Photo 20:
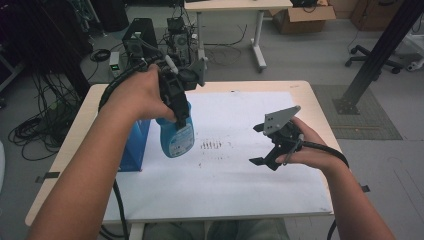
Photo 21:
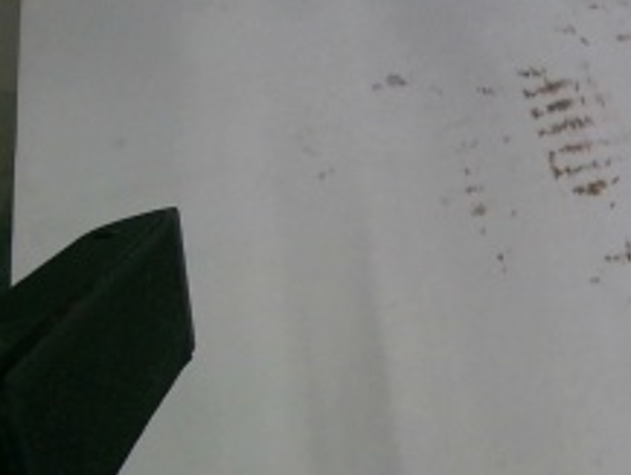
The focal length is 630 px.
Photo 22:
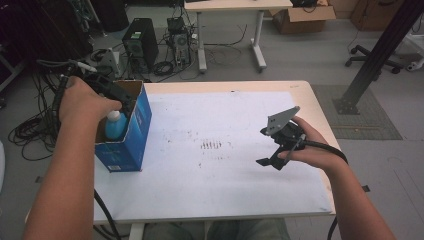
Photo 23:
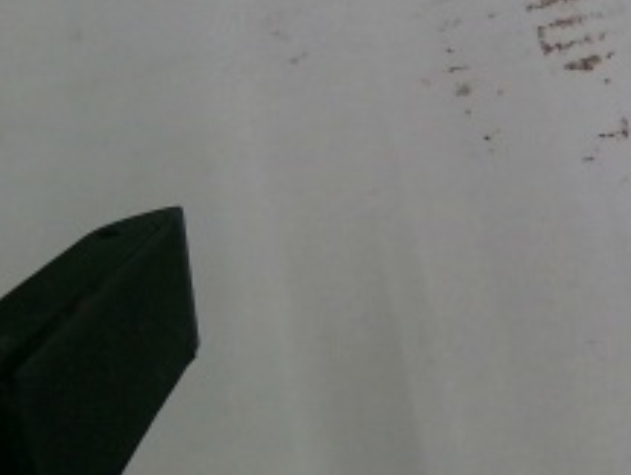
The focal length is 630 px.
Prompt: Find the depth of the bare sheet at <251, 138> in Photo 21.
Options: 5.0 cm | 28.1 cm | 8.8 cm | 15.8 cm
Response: 28.1 cm

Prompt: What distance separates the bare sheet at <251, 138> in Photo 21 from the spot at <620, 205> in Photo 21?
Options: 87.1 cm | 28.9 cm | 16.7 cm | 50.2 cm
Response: 16.7 cm

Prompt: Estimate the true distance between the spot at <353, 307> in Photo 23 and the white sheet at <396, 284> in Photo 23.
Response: 1.8 cm.

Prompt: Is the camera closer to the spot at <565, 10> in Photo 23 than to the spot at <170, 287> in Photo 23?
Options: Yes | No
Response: No

